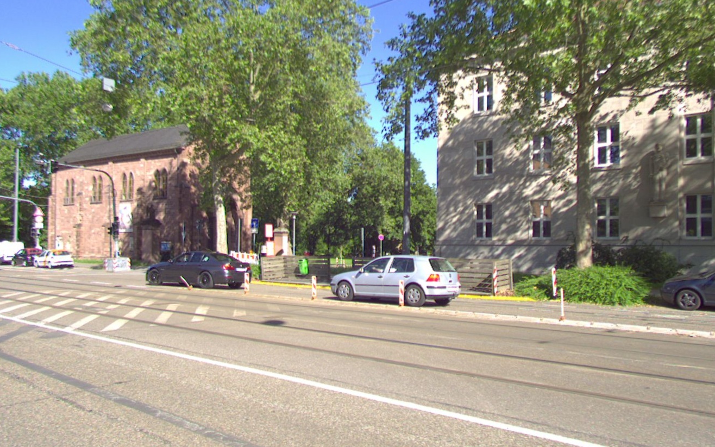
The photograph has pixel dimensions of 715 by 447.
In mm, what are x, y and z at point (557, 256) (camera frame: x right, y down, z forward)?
(10162, 1644, 27584)

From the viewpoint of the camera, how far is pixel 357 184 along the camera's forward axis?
71.7 metres

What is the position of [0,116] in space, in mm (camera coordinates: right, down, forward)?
(-42181, -12290, 64092)

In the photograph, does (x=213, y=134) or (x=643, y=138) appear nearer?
(x=643, y=138)

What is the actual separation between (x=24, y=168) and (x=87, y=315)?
63847 mm

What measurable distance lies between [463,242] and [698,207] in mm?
11468

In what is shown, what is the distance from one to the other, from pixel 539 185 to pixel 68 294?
73.4 feet

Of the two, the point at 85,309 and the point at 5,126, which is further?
the point at 5,126

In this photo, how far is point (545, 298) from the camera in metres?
17.8

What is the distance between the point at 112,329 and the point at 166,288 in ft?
39.5

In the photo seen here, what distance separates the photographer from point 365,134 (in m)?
63.0

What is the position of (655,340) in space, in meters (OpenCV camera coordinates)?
(5.51, 2.10, 10.01)

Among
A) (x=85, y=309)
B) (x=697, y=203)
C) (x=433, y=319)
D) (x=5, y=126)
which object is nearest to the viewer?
(x=433, y=319)

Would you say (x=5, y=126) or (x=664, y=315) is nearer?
(x=664, y=315)

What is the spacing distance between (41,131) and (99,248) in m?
19.3

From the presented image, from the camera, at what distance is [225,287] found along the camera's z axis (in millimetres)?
20613

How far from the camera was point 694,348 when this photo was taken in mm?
9069

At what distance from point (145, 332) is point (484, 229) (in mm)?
28194

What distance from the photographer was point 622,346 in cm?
916

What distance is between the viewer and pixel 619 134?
26.1 metres

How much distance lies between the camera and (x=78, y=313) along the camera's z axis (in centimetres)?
1359

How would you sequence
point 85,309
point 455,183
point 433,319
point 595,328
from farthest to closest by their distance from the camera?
point 455,183 > point 85,309 > point 433,319 > point 595,328

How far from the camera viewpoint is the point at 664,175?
2454cm
